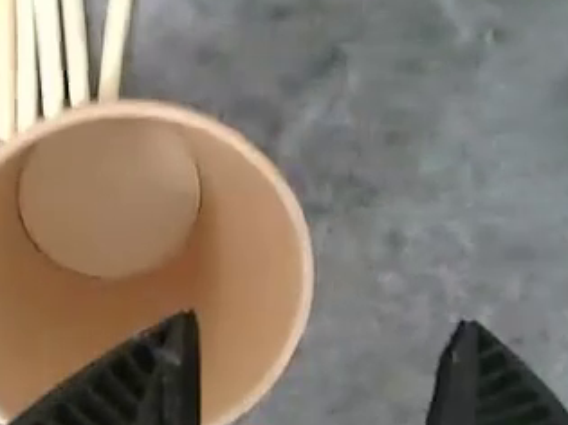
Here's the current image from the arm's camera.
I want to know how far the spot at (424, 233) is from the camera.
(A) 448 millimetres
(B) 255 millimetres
B
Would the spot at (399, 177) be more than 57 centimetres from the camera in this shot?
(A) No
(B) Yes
A
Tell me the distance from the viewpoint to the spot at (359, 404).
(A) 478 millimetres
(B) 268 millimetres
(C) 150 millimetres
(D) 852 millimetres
B
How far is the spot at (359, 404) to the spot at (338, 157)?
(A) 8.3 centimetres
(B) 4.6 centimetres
A
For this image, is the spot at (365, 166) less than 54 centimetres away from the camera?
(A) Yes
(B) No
A
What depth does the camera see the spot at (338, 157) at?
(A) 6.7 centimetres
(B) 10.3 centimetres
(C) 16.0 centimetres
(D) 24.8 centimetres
D
